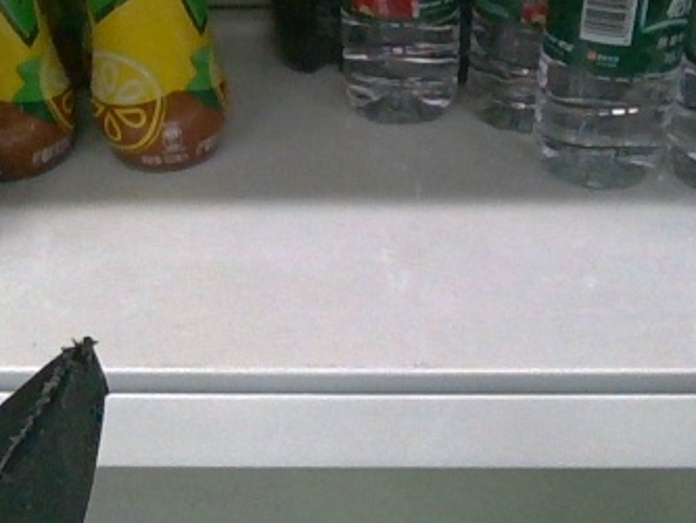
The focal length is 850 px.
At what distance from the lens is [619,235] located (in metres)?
0.374

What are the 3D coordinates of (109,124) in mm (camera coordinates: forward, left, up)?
(407, 116, 67)

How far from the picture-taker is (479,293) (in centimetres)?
34.3

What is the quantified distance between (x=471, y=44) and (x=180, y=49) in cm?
16.2

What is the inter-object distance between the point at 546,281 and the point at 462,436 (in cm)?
8.1

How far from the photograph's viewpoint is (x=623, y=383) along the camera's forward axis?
1.004 feet

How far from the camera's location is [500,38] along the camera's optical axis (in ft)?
1.412

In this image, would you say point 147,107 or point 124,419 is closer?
point 124,419

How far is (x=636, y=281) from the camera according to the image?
0.347 meters

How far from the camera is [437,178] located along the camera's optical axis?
1.373ft

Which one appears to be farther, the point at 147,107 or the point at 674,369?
the point at 147,107

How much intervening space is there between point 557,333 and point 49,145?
0.856 ft

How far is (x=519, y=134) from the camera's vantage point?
1.489 feet

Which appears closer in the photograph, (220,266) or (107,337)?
(107,337)

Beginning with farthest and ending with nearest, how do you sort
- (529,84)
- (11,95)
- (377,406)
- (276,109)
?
(276,109) > (529,84) > (11,95) > (377,406)

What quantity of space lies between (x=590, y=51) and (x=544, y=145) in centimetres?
6.2

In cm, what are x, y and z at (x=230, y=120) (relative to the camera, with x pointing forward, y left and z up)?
(47.1, 6.6, 8.0)

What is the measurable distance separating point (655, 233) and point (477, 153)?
0.104m

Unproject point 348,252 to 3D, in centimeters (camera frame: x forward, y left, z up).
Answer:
(37.0, 0.0, 0.5)

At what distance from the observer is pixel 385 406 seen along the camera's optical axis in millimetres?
303

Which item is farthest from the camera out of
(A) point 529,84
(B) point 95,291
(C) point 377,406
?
(A) point 529,84

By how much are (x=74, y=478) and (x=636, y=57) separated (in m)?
0.330

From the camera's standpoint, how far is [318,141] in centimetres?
45.1
